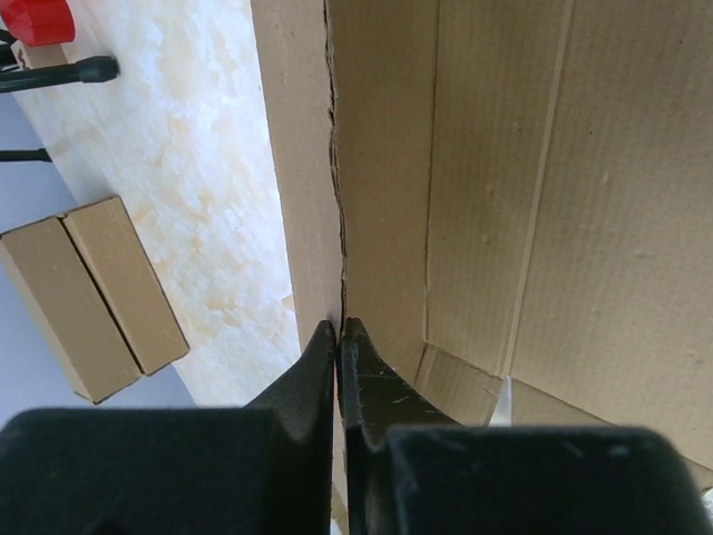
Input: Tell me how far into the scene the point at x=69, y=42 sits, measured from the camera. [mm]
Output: It's 391 millimetres away.
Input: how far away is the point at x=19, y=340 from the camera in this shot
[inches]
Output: Approximately 21.2 inches.
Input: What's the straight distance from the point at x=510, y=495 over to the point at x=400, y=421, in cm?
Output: Close to 4.5 centimetres.
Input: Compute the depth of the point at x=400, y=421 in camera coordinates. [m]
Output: 0.075 metres or so.
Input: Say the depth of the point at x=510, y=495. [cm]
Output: I'd estimate 3.1 centimetres.
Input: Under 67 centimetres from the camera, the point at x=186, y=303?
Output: yes
